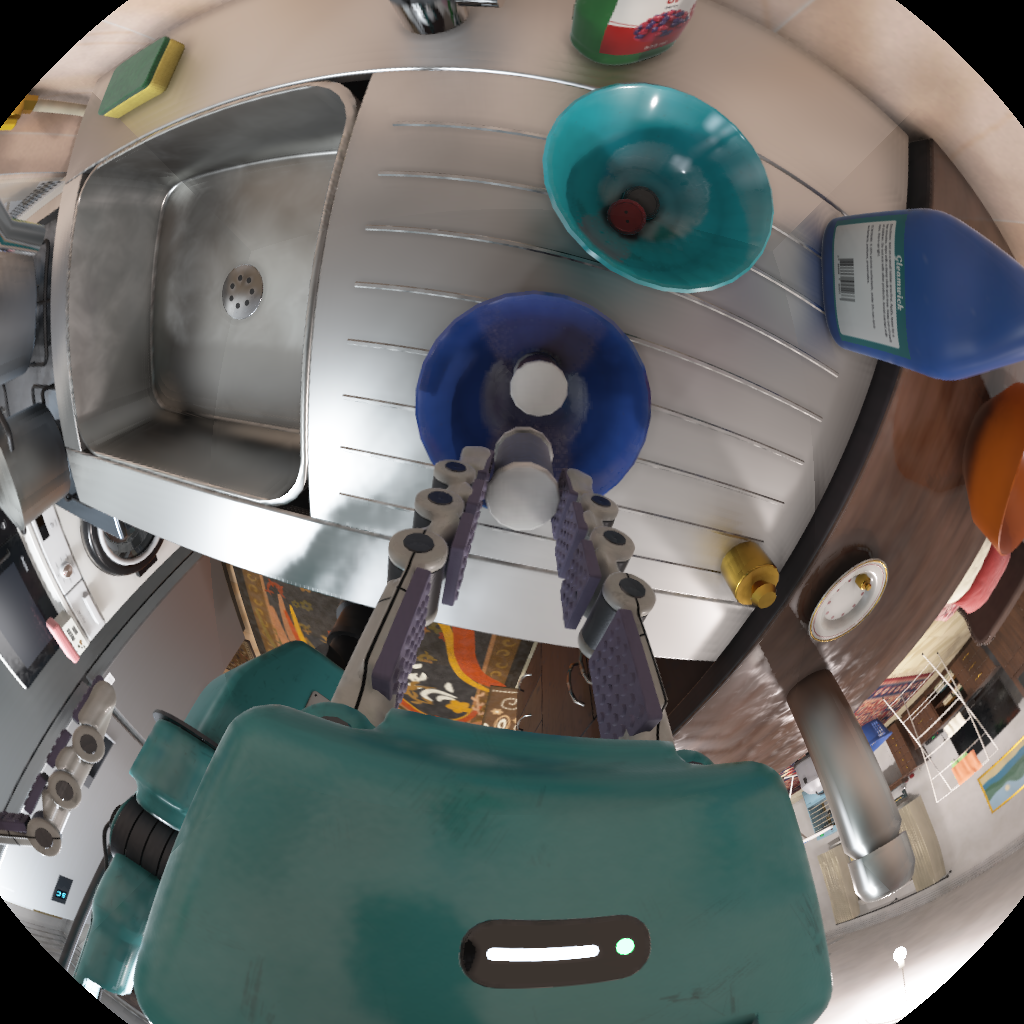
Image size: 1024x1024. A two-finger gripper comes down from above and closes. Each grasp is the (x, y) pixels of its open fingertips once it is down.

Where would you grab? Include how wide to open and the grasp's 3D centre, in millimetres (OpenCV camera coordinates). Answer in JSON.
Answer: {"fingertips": [[720, 596], [779, 551]], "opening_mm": 65, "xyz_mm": [202, 53, 281]}

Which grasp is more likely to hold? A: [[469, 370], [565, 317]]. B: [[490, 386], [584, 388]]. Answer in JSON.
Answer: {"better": "B", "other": "slips"}

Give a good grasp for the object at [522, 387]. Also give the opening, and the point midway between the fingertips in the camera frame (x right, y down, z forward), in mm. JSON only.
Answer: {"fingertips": [[495, 385], [580, 374]], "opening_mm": 50, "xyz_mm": [15, -77, 216]}

